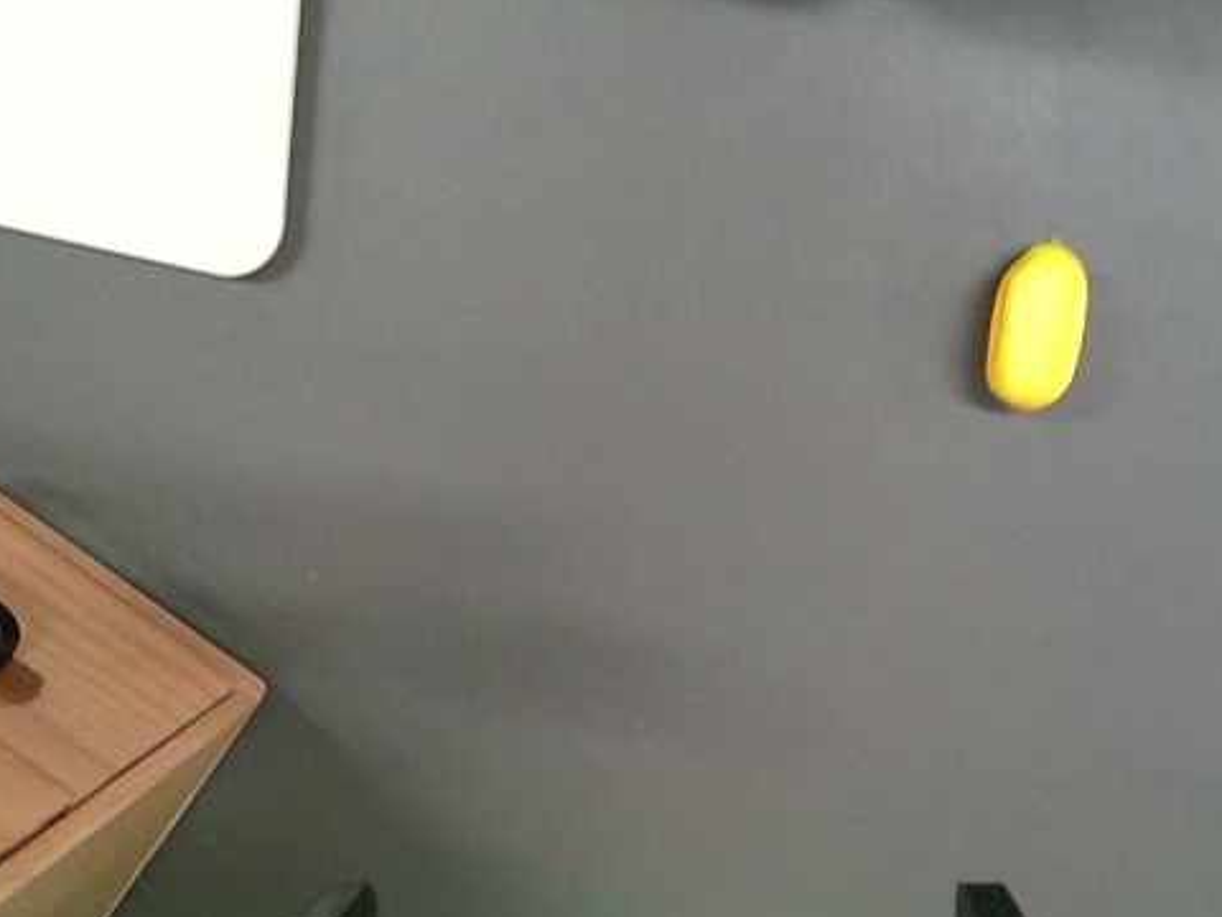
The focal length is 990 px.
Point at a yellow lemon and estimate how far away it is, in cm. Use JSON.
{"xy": [1039, 324], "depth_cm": 49.7}
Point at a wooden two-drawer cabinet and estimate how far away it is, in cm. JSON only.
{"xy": [19, 747], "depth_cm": 47.7}
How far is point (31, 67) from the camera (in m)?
0.526
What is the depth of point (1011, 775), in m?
0.628
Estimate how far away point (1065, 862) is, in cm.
64.5
